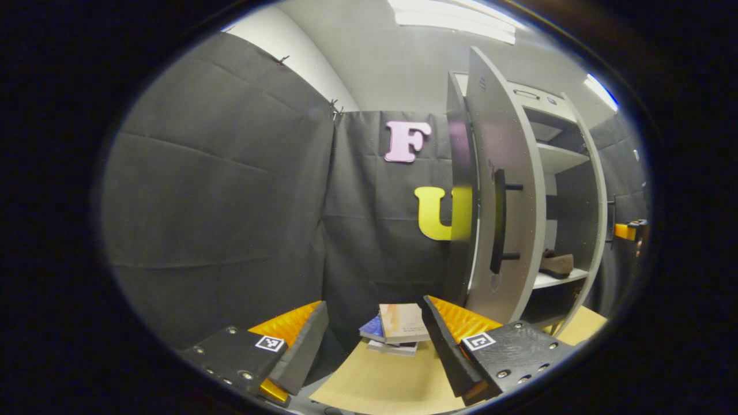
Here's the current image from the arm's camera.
(1) For this photo, is the surface at (483, 215) or the surface at (436, 240) closer to the camera?
Solution: The surface at (483, 215), it seems.
(2) Camera distance of the surface at (444, 252)? Answer in m.
Solution: Roughly 0.946 m from the viewpoint.
(3) How far is the surface at (309, 104) from me, looking through this camera? Answer in m.
Solution: Approximately 0.925 m.
(4) Need to know if the surface at (468, 193) is further from the camera than the surface at (430, 129). Write 1 for yes and 0 for no.
Solution: 0
(5) How far back from the lens is the surface at (374, 337)? Answer in m.
Solution: I'd estimate 0.541 m.
